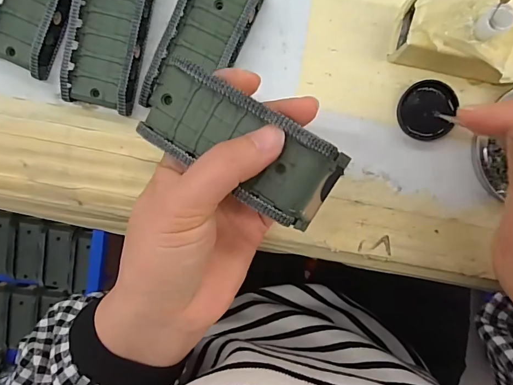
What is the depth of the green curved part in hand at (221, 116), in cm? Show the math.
Opposite edges: (157, 83), (331, 191)
Actual size ≈ 9.8 cm
Apparent size = √((331 - 157)² + (191 - 83)²) = 205 px
Focal length ≈ 390 px
Depth = focal length · actual size / apparent size = 390 · 9.8 / 205 = 18.6 cm
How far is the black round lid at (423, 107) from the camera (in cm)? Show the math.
Opposite edges: (427, 80), (427, 142)
Actual size ≈ 3.9 cm
Apparent size = 142 - 80 = 62 px
Depth = focal length · actual size / apparent size = 390 · 3.9 / 62 = 24.5 cm
